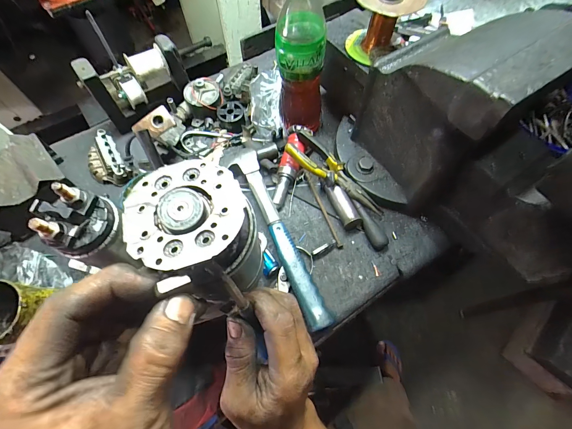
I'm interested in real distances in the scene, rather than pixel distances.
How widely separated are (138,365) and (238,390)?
108 millimetres

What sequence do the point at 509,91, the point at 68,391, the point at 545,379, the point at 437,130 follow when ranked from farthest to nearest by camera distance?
the point at 545,379 → the point at 437,130 → the point at 509,91 → the point at 68,391

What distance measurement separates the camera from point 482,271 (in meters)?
1.23

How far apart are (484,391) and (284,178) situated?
1.31 meters

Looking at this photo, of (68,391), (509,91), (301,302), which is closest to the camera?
(68,391)

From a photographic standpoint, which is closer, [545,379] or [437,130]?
[437,130]

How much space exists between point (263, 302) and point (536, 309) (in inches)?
56.45

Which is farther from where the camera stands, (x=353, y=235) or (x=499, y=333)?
(x=499, y=333)

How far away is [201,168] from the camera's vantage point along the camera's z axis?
18.0 cm

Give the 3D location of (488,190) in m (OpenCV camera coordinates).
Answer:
(0.263, -0.031, 0.373)

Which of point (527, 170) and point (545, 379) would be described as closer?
point (527, 170)

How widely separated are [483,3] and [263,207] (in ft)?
2.62

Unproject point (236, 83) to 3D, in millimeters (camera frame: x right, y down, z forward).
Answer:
(-105, -276, 606)

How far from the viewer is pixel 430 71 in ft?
1.04

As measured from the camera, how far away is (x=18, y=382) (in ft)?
0.40

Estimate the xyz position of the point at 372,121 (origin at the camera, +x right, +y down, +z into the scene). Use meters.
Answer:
(0.142, -0.153, 0.471)

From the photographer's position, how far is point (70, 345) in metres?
0.14

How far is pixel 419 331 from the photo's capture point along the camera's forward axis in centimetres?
126.6

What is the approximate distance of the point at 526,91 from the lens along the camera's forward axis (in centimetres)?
26.1

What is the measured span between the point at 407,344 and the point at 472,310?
15.72 inches

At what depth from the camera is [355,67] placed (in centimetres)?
46.8

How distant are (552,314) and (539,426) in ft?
1.49

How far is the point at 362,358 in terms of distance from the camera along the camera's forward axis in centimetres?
119.5
